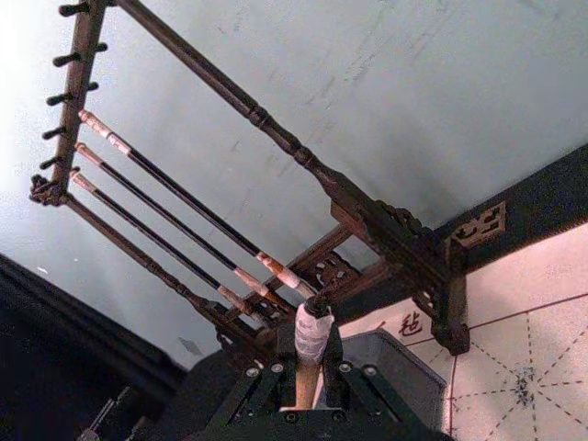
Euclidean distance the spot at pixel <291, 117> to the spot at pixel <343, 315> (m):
0.226
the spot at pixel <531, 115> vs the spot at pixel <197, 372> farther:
spot at pixel <197, 372>
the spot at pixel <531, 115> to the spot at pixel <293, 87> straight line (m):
0.201
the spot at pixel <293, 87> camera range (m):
0.342
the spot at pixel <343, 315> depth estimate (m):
0.412
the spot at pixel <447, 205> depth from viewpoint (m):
0.362
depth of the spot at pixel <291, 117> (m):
0.364
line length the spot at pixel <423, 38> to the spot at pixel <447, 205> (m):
0.162
